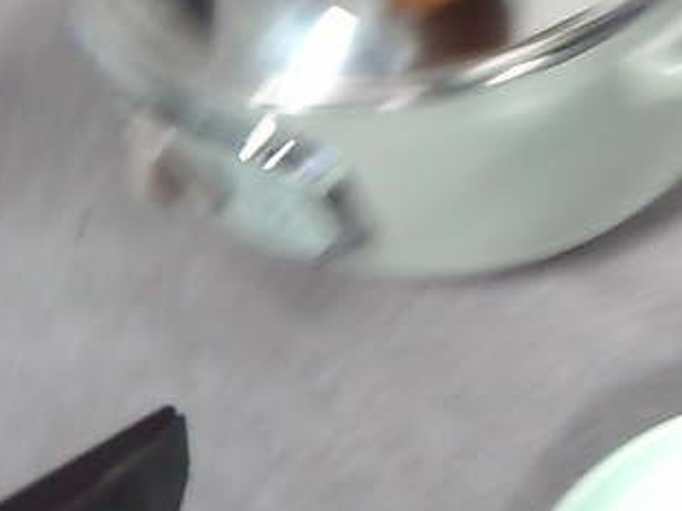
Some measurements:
From the viewpoint of this photo, the point at x=42, y=279 is 441 millimetres away.
The range offset of the point at x=86, y=428 beyond the point at x=185, y=191 is 67 millimetres.
The point at x=297, y=409 lies at a distance from the point at x=40, y=402 of about 105 millimetres.
The range from the camera to the point at x=542, y=51 is 255 millimetres.
In this image, the depth of the point at x=297, y=409 is roughly 385 millimetres.
From the point at x=542, y=51 to the point at x=44, y=448 it is 258 millimetres.
